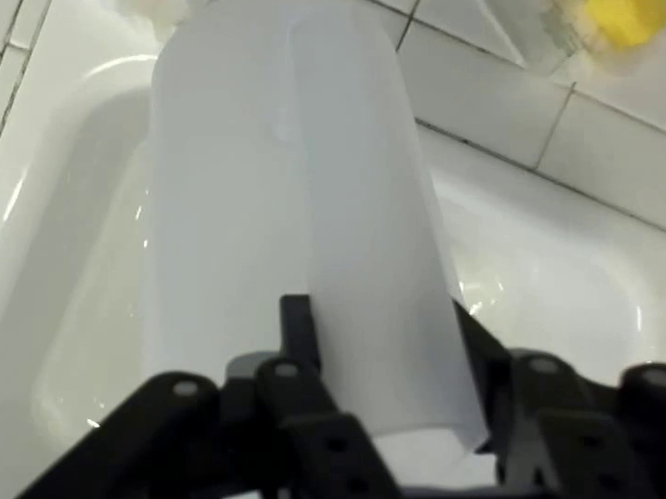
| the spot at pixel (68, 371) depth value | 45.1 cm |
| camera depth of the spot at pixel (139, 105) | 42.8 cm |
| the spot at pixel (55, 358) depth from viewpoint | 44.8 cm |
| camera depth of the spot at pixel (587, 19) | 44.2 cm |
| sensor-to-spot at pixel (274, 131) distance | 18.4 cm |
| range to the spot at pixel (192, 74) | 20.5 cm |
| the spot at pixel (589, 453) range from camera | 9.8 cm |
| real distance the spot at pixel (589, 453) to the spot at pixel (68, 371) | 41.8 cm |
